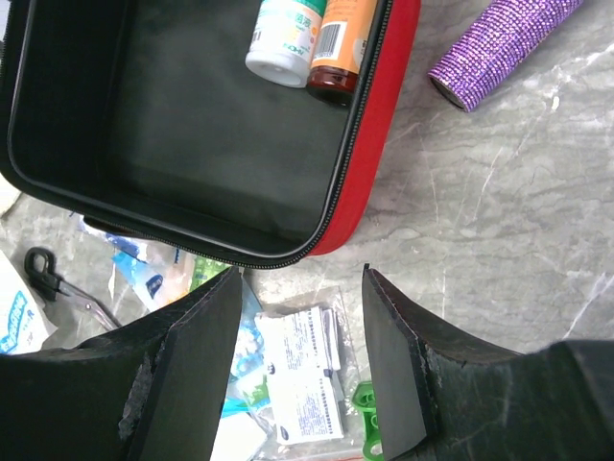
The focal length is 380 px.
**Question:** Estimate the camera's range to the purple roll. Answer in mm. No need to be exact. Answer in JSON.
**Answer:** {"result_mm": 210}

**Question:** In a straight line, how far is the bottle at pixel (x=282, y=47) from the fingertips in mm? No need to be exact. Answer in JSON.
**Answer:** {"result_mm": 157}

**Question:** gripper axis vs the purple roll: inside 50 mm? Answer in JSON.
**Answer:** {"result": false}

